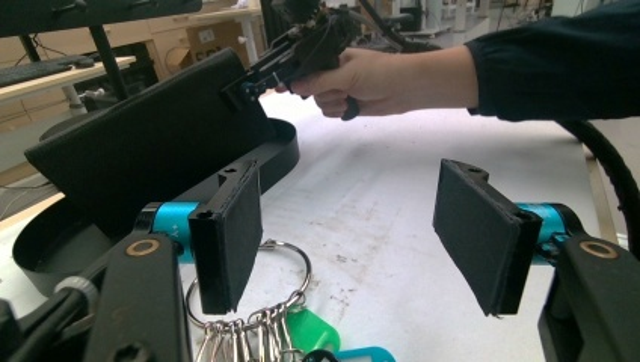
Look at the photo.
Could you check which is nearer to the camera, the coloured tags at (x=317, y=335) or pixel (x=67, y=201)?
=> The coloured tags at (x=317, y=335).
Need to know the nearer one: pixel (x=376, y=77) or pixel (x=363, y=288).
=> Pixel (x=363, y=288).
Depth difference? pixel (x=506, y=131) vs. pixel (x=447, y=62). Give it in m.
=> 0.059 m.
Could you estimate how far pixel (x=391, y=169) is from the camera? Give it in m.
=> 0.348 m.
